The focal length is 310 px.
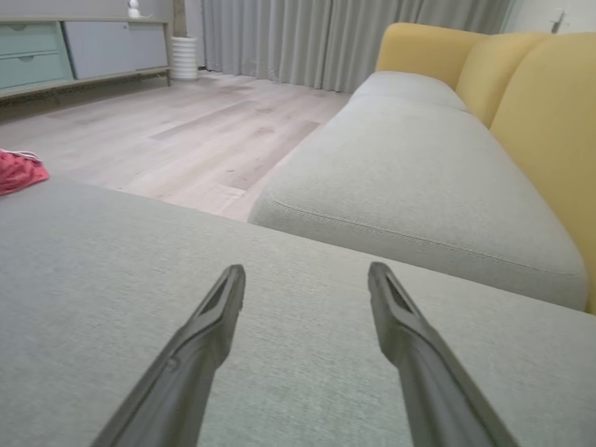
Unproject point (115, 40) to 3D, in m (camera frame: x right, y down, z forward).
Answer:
(-1.270, -1.270, 2.188)

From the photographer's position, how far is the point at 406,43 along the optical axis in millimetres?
2348

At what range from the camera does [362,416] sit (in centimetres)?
17.7

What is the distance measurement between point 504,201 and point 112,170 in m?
1.404

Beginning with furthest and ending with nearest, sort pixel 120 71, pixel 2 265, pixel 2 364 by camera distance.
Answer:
pixel 120 71
pixel 2 265
pixel 2 364

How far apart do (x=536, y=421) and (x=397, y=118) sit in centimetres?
89.2

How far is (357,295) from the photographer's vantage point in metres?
0.275

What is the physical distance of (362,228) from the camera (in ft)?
1.559

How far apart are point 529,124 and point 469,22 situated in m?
2.671

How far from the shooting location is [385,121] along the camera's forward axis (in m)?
0.889

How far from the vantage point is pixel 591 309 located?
441 mm

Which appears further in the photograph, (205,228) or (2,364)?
(205,228)

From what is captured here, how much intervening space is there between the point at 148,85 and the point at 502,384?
3.240 m

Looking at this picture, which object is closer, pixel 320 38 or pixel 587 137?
pixel 587 137

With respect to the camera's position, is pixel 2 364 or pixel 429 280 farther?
pixel 429 280

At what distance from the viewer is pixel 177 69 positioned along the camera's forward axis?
2.990 metres

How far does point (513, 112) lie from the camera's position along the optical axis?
104.8cm

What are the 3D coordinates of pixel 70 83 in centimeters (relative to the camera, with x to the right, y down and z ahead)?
(-143.5, -88.3, 196.4)

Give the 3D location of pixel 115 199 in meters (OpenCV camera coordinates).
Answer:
(-0.241, -0.031, 0.406)

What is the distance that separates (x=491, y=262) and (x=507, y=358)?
0.792ft

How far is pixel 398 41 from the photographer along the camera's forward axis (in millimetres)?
2375

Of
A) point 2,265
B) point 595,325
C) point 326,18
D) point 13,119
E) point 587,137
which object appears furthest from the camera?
point 326,18

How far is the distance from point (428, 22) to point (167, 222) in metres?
3.491
